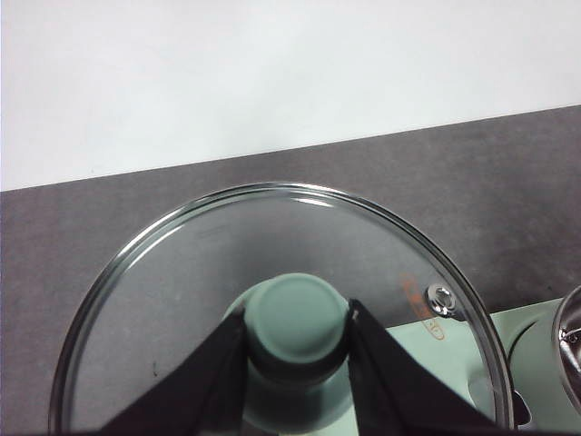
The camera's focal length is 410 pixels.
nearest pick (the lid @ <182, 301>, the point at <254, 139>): the lid @ <182, 301>
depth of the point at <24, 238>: 20 inches
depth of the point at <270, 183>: 7 inches
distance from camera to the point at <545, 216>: 22 inches
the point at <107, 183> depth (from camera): 22 inches
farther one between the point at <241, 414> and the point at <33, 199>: the point at <33, 199>
